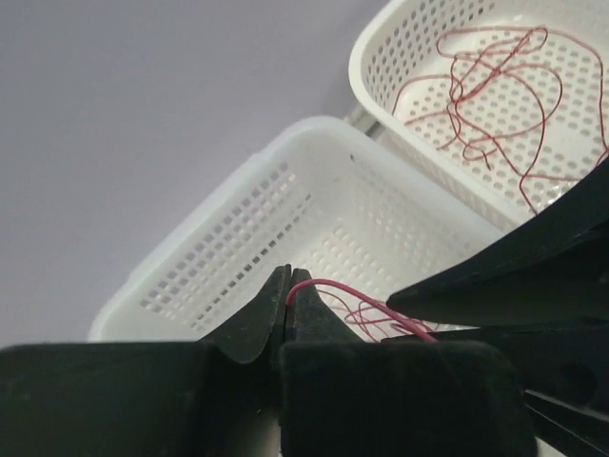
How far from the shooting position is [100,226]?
0.868 feet

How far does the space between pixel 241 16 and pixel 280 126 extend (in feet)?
0.350

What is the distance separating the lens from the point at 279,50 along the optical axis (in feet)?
0.953

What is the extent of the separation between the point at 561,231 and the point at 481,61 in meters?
0.347

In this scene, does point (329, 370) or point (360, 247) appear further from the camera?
point (360, 247)

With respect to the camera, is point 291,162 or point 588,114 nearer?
point 291,162

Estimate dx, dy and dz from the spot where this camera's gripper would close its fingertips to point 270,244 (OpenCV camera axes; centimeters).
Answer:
(-2.8, -0.7, 19.2)

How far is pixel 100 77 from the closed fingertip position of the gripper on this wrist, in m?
0.163

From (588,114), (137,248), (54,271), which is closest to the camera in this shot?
(54,271)

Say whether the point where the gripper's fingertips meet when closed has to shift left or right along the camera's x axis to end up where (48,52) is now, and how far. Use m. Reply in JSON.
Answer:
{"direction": "left", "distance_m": 0.123}

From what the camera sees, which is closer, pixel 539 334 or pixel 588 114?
pixel 539 334

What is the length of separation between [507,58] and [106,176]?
1.152 feet

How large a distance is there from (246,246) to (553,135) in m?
0.289

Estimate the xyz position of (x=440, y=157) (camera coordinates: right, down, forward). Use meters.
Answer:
(0.095, -0.055, 0.266)

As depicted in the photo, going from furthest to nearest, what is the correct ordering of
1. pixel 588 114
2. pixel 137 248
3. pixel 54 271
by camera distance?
1. pixel 588 114
2. pixel 137 248
3. pixel 54 271

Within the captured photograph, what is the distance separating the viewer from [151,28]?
212 millimetres

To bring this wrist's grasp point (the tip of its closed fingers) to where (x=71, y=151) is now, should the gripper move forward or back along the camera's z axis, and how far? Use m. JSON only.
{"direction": "forward", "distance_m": 0.071}

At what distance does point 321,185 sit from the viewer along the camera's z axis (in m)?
0.325

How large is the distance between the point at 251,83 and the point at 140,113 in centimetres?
9.1

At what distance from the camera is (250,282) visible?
349 mm

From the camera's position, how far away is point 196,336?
343 mm

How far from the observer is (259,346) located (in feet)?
0.241

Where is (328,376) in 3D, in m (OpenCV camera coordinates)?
(0.002, 0.012, 0.032)

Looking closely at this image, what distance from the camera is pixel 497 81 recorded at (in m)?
0.362

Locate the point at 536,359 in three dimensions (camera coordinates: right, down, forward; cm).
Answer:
(5.3, 2.9, 8.6)

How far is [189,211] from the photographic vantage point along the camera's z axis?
0.323 metres

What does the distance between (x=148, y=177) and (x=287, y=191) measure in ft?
0.357
